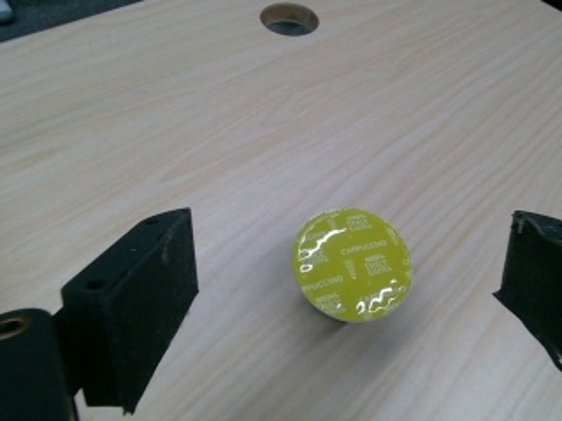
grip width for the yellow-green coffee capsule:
0.051 m.
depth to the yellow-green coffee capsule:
0.164 m.
